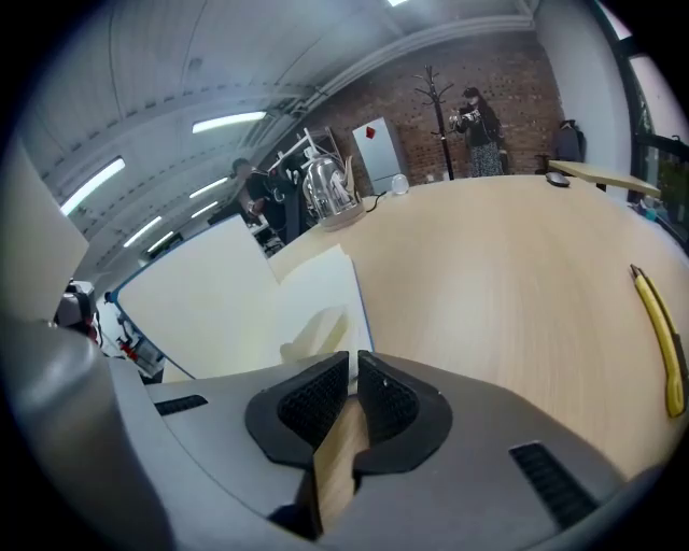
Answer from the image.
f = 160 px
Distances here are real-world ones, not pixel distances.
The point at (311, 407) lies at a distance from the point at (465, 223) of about 0.31m.
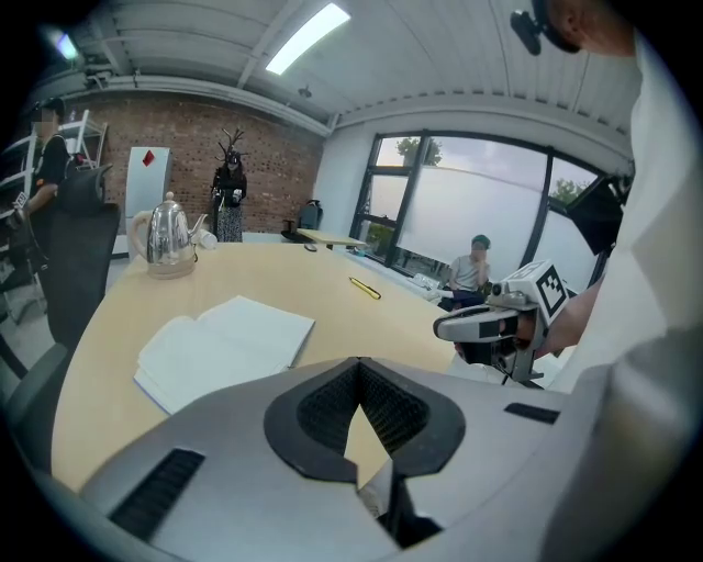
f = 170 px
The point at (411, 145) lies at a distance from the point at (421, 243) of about 1.59m.
